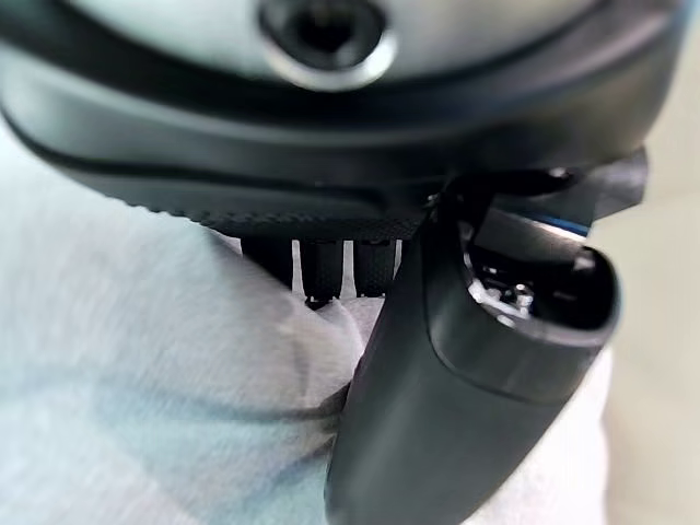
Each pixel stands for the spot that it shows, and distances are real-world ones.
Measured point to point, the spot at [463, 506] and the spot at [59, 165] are 4.7 in apart.
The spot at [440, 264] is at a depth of 2.6 in.
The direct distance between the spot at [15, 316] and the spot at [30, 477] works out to 2.1 in.
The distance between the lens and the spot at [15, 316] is 4.4 in.
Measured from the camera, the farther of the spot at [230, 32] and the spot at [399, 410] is the spot at [399, 410].
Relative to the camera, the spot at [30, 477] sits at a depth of 3.9 in.
